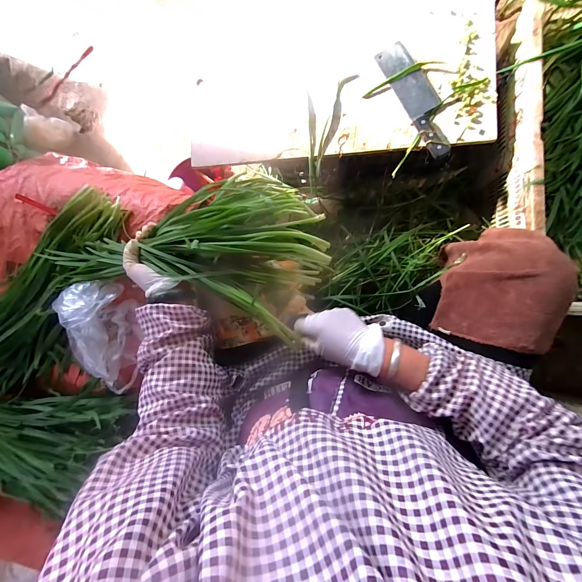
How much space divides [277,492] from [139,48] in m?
1.522

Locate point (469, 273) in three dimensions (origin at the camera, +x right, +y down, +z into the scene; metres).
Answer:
(0.296, -0.029, 0.461)

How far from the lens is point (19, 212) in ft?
2.058

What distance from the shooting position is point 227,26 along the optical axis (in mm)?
941

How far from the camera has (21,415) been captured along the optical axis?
52.4 cm

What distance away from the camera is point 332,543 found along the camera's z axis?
171mm

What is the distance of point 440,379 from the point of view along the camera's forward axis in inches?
13.38

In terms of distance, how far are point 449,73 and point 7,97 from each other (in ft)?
5.500

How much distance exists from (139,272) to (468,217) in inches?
32.22

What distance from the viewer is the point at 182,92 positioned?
104.0 centimetres

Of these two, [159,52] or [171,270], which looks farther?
[159,52]

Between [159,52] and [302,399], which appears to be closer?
[302,399]

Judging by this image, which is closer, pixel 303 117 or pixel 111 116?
pixel 303 117

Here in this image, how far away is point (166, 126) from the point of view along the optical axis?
1070mm

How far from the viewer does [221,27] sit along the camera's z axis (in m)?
0.949

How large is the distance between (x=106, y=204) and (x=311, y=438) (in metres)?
0.561

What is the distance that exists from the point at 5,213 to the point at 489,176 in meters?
1.171

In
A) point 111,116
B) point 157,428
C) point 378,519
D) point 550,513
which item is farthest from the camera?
point 111,116

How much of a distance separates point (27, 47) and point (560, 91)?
198.9 centimetres

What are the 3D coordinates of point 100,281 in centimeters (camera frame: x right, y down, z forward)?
(-33.4, -1.7, 48.6)

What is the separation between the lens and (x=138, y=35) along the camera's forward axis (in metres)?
1.093

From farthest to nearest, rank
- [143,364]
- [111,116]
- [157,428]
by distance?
1. [111,116]
2. [143,364]
3. [157,428]

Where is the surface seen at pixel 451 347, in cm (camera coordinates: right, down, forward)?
(25.7, 9.0, 44.3)
